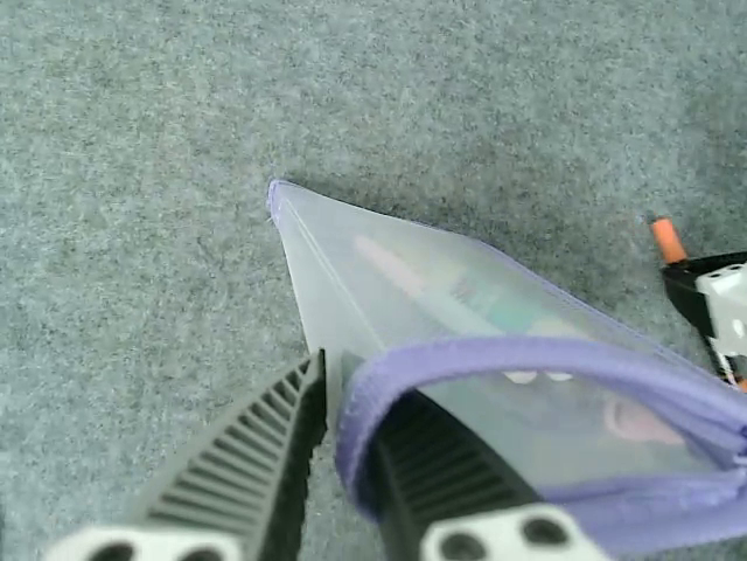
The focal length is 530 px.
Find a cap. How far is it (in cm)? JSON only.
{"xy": [668, 240], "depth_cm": 32.9}
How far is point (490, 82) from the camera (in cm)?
32.9
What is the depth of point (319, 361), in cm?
13.8
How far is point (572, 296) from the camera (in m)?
0.32
